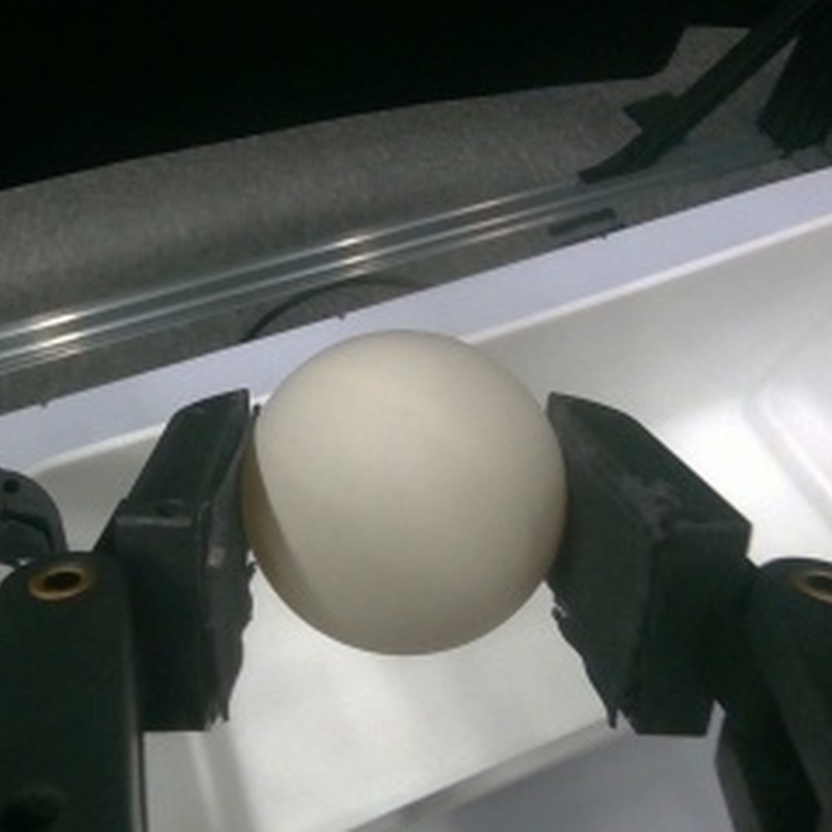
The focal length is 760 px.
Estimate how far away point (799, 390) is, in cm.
27.2
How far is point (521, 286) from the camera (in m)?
0.33
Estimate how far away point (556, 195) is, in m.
1.20
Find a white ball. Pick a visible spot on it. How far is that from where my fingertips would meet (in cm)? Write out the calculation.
Where the fingertips would meet: pixel (380, 459), depth ≈ 11.2 cm
White ball: pixel (403, 469), depth ≈ 8.6 cm
Forward = object depth - fingertip depth = 8.6 - 11.2 = -2.6 cm
Right of the fingertips ≈ 0.1 cm
Down from the fingertips ≈ 0.0 cm
Straight-line distance = √(forward² + right² + down²) = √((-2.6)² + 0.1² + 0.0²) = 2.6 cm
